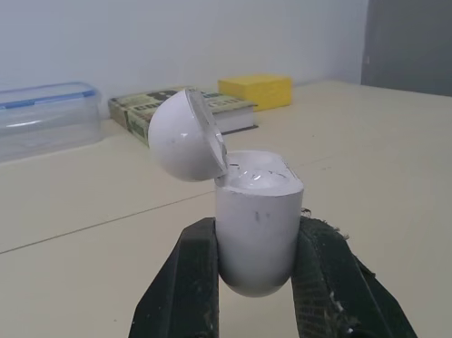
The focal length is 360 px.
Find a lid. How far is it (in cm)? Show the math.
Location: (184, 138)
Endpoints: (165, 100), (205, 180)
Apparent size = √((205 − 165)² + (180 − 100)²) = 89 px
Real size ≈ 1.9 cm
Distance from the camera = focal length × real size ÷ apparent size = 360 × 1.9 ÷ 89 = 7.7 cm
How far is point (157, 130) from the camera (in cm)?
7.6
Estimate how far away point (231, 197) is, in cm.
7.7
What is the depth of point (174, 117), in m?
0.074
